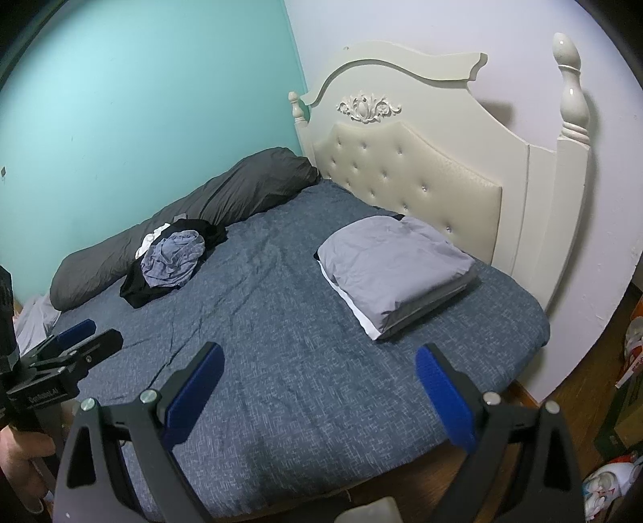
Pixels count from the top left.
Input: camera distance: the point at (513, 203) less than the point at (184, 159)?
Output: Yes
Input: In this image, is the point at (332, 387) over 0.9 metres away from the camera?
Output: No
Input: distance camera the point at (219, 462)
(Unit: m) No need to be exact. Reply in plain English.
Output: The point at (219, 462) has a depth from the camera of 0.35 metres.
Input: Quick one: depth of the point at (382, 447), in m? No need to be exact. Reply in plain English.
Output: The estimated depth of the point at (382, 447) from the camera is 0.33 metres.
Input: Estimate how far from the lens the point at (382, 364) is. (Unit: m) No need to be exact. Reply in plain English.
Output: In this image, the depth of the point at (382, 364) is roughly 0.46 metres.
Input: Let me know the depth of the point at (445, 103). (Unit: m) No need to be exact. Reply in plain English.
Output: The camera sees the point at (445, 103) at a depth of 0.46 metres.
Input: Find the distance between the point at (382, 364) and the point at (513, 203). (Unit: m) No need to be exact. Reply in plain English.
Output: The point at (382, 364) and the point at (513, 203) are 0.48 metres apart.
